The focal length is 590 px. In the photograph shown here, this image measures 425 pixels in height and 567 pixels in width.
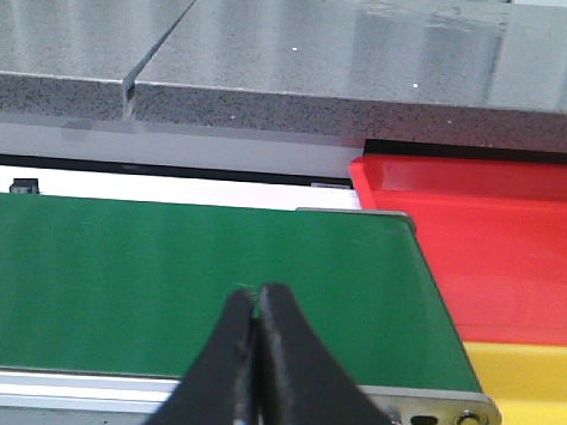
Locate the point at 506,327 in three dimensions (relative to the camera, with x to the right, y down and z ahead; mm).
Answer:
(152, 78, 421)

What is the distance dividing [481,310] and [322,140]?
210 millimetres

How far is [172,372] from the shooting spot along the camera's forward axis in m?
0.256

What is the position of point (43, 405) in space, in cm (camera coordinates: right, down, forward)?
(-10.2, 8.2, 25.4)

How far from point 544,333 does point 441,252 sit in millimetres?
101

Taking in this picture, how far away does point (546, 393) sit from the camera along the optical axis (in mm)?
358

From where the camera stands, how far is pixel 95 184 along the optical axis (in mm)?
535

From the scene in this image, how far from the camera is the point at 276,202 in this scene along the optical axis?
54.0cm

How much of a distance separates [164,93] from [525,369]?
0.352m

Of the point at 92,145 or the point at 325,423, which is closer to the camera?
the point at 325,423

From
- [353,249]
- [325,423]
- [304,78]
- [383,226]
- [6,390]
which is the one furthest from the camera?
[304,78]

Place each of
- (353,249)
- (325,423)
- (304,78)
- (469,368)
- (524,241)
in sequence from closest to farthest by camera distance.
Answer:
1. (325,423)
2. (469,368)
3. (353,249)
4. (524,241)
5. (304,78)

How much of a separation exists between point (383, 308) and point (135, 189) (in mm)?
301

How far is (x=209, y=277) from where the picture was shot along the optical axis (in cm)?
31.7

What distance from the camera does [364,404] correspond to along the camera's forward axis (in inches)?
3.02

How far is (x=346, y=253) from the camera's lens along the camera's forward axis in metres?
0.348

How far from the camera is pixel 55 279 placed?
11.89 inches

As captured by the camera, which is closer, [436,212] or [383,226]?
[383,226]

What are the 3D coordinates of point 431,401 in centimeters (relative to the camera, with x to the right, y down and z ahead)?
(6.2, 7.9, 25.9)

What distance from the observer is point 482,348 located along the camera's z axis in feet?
1.145

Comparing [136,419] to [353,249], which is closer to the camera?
[136,419]

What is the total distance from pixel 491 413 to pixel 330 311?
0.270 ft

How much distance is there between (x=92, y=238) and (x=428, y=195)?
341mm
